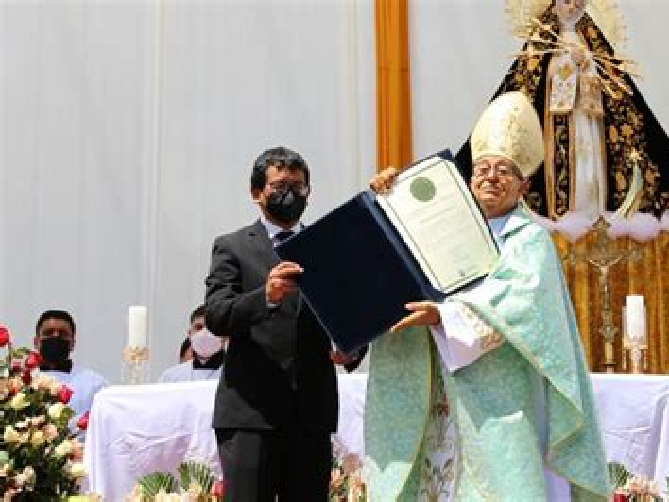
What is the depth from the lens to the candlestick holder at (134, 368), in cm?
543.0
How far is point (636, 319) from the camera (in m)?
5.820
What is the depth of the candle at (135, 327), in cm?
550.0
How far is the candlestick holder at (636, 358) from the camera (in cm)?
573.8
